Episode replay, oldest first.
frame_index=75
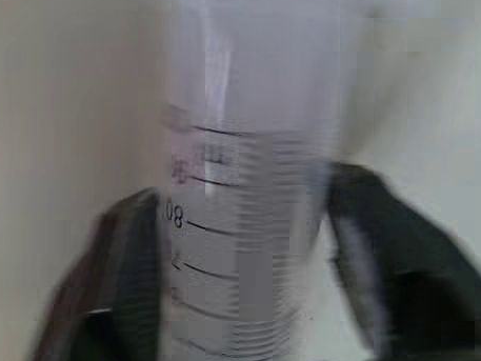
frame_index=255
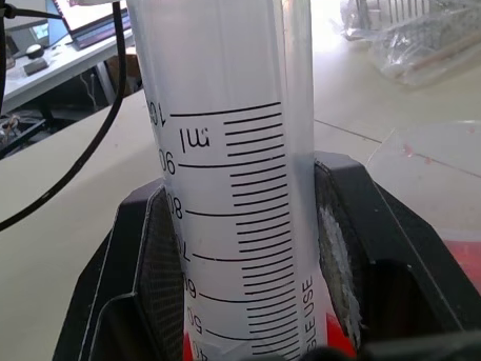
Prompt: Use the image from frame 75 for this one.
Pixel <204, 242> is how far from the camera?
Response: About 0.087 metres

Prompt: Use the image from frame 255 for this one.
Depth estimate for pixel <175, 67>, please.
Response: About 0.073 metres

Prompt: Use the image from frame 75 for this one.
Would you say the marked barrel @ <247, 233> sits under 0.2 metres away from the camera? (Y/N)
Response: Y

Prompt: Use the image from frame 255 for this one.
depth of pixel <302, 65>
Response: About 0.078 metres

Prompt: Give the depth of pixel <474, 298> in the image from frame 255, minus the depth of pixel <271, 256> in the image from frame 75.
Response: -0.023 metres

